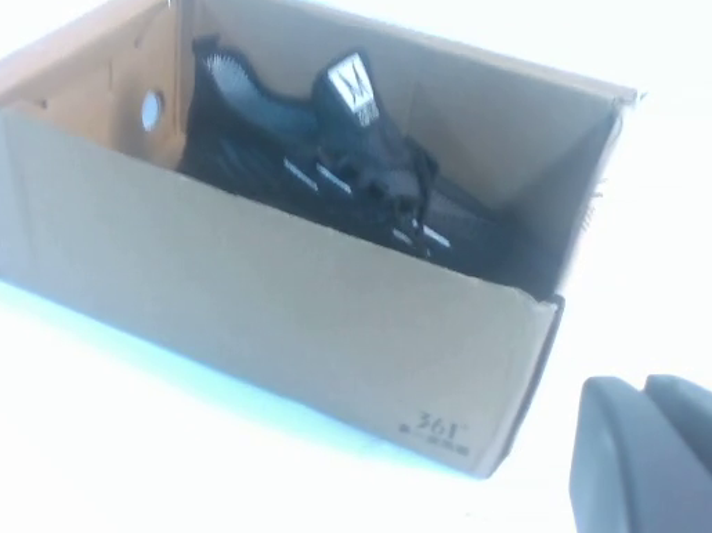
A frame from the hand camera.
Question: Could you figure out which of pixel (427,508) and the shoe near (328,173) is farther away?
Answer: the shoe near (328,173)

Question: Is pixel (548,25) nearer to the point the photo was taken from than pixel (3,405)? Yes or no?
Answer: no

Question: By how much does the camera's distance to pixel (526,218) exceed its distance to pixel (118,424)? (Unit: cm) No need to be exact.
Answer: approximately 13 centimeters

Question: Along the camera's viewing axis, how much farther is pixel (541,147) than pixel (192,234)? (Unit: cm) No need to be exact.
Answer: approximately 13 centimeters

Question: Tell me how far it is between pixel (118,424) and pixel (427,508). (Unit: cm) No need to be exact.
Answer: approximately 16 centimeters

